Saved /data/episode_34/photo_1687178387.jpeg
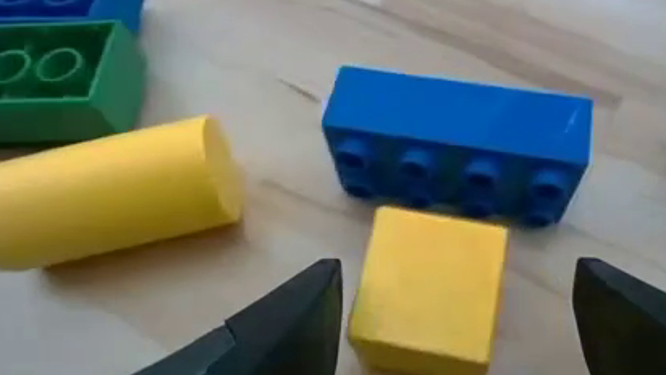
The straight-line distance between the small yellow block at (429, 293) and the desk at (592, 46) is 114 mm.
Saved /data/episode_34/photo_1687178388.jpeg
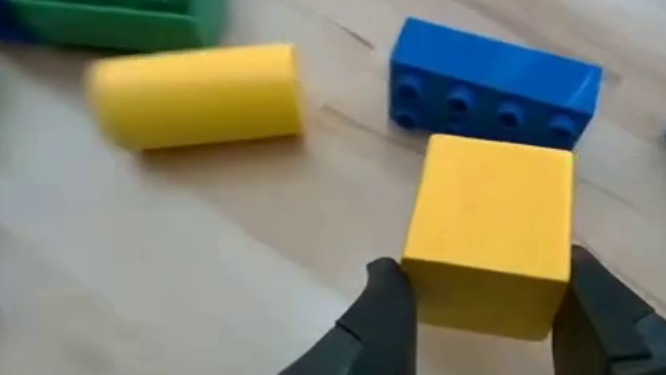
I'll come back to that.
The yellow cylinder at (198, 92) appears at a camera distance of 170 mm.
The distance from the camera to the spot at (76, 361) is 162 mm.
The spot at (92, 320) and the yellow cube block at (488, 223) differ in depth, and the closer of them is the yellow cube block at (488, 223).
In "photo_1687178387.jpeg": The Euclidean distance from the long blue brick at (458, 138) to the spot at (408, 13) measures 84 mm.
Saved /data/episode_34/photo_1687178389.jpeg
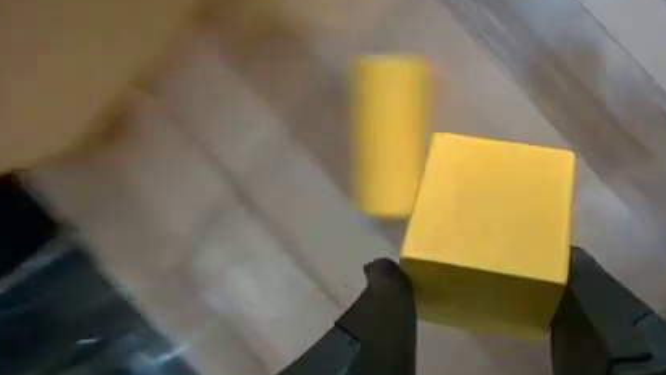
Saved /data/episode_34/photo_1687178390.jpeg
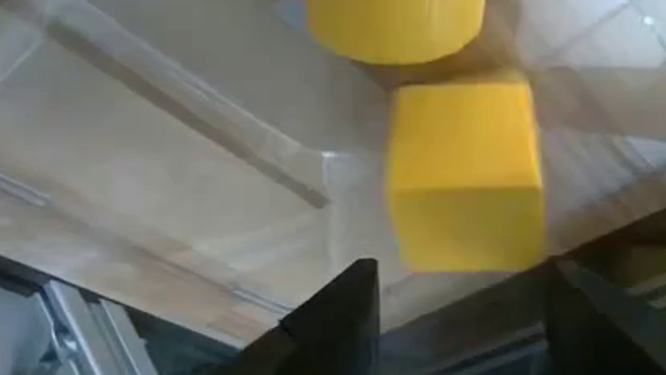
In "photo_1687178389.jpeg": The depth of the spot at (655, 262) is 200 mm.
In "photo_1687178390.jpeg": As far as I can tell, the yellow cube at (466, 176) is 99 mm from the camera.
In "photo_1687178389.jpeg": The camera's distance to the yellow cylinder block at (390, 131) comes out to 213 mm.
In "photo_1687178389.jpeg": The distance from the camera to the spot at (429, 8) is 211 mm.
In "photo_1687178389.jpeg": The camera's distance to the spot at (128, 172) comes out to 296 mm.
